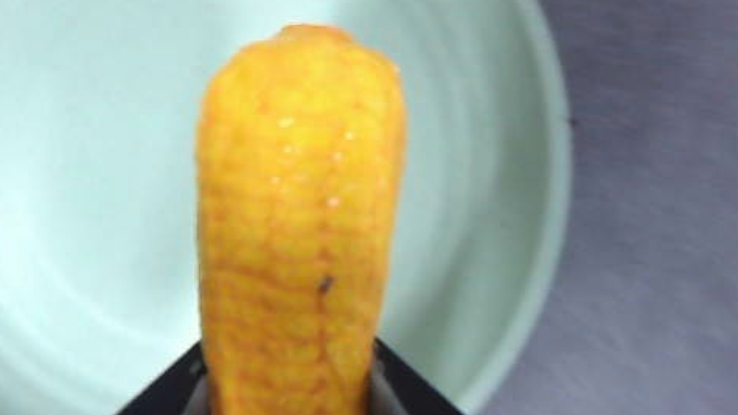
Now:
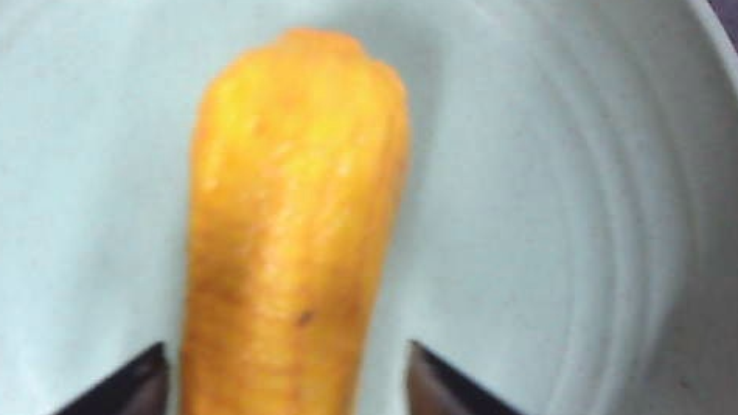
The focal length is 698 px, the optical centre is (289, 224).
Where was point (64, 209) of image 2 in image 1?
[51, 110]
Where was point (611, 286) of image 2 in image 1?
[457, 161]
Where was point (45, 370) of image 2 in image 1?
[42, 231]
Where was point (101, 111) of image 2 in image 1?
[76, 35]
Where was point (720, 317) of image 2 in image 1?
[526, 177]
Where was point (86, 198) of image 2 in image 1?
[67, 101]
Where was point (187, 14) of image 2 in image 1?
out of view
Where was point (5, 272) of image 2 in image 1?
[8, 158]
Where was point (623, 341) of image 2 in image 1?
[465, 200]
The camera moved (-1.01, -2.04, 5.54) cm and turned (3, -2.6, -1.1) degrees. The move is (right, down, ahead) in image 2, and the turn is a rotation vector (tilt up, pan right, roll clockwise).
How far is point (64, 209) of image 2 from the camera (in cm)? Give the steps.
Same point in image 1: (51, 110)
Lens distortion: small
Without the rotation = (51, 110) rotated by (-3, 2.6, 1.1) degrees = (89, 144)
Disparity in y = 144 - 209 = -65 px
Pixels from centre = 144 - 224 = -80 px
Depth = (focal length * move down - pixels from centre * move ahead) / disparity = (698 * (-2.04) - (-80) * 5.54) / (-65) = (-1423.92 - (-443.2)) / (-65) = -980.72 / (-65) = 15.1 cm
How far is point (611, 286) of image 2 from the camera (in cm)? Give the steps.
Same point in image 1: (457, 161)
Lens distortion: small
Without the rotation = (457, 161) rotated by (-3, 2.6, 1.1) degrees = (491, 201)
Disparity in x = 491 - 611 = -120 px
Pixels from centre = 491 - 289 = 202 px
Depth = (focal length * move right - pixels from centre * move ahead) / disparity = (698 * (-1.01) - 202 * 5.54) / (-120) = (-704.98 - 1119.08) / (-120) = -1824.06 / (-120) = 15.2 cm
